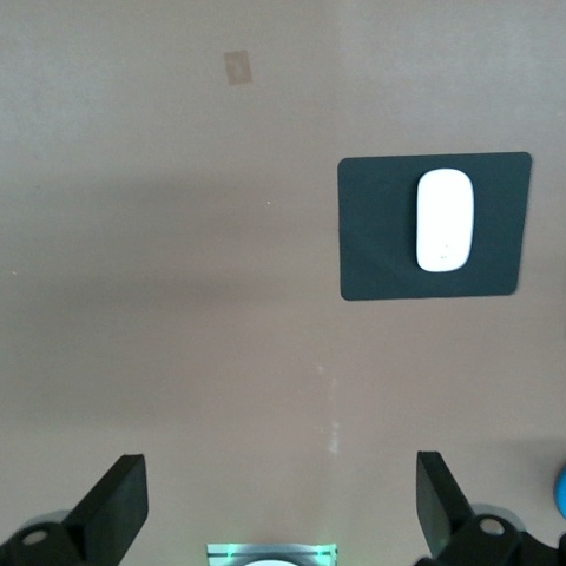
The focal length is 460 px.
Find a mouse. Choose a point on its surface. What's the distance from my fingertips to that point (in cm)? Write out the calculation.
Where the fingertips would meet: pixel (283, 460), depth ≈ 16.4 cm
Mouse: pixel (446, 189), depth ≈ 48.3 cm
Ahead = object depth - fingertip depth = 48.3 - 16.4 = 31.9 cm
Right of the fingertips ≈ 15.2 cm
Down from the fingertips ≈ -16.7 cm
Distance = √(ahead² + right² + down²) = √(31.9² + 15.2² + (-16.7)²) = 39.1 cm
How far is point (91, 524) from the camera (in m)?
0.115
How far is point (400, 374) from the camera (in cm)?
57.0
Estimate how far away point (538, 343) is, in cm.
55.6
